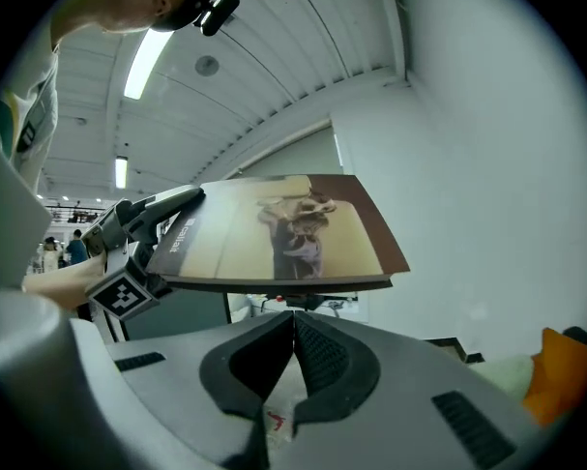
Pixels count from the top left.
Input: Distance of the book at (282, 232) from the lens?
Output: 0.5 feet
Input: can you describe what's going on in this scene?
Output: it's a wide-angle view of an indoor space with white walls and long ceiling lights. a gripper with black jaws is at the bottom, and another gripper on the left is holding up a flat thing with a picture on it. a person is partly visible at the upper left, and there are more people far in the background.
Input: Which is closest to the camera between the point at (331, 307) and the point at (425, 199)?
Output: the point at (425, 199)
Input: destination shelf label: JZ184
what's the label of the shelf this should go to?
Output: it should go to the shelf labelled JZ184.
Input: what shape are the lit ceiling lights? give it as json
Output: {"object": "ceiling lights", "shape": "long thin rectangle"}
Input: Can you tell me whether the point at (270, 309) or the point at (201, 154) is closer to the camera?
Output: the point at (270, 309)
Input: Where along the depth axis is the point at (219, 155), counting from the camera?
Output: 8.0 feet
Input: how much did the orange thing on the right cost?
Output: can't tell from a photo
